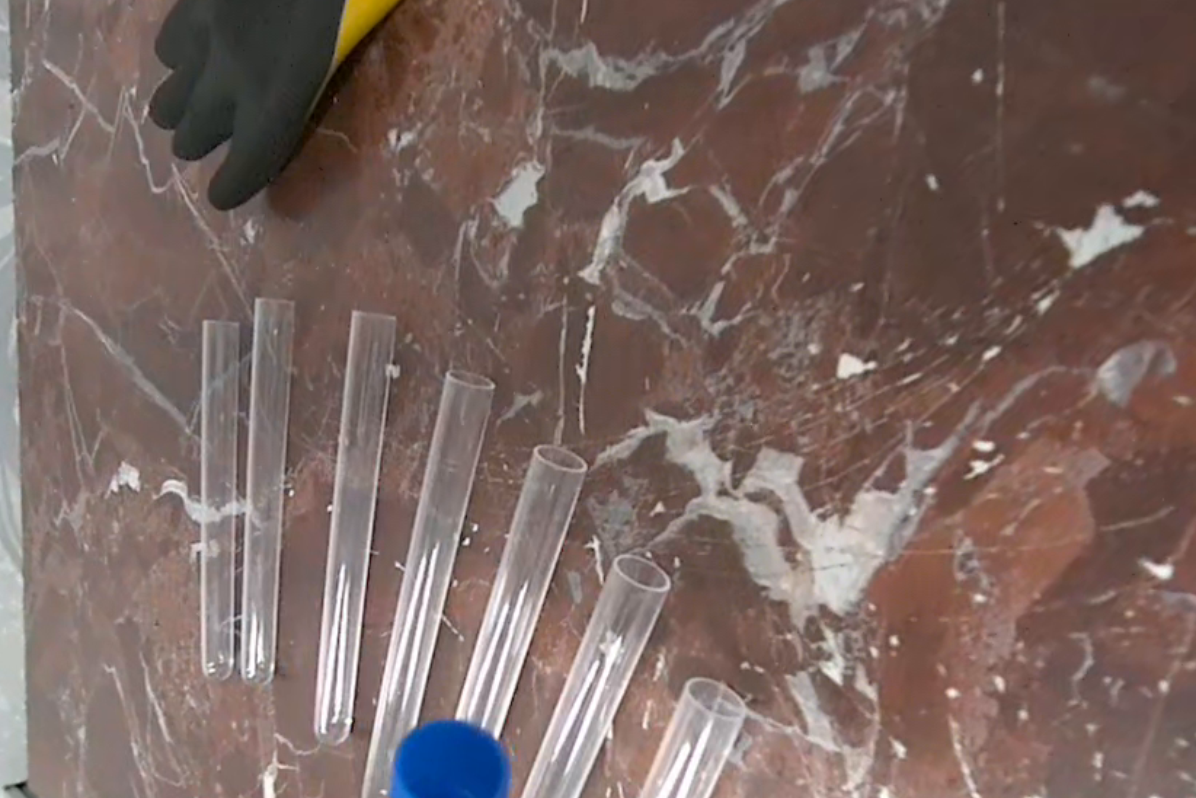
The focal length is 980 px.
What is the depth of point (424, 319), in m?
0.322
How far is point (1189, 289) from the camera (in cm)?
16.2
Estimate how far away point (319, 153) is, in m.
0.368
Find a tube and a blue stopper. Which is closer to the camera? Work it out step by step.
Tube: pixel (365, 374), depth ≈ 35.0 cm
Blue stopper: pixel (453, 762), depth ≈ 13.1 cm
Depths: 13.1 < 35.0
Closer to the camera: blue stopper
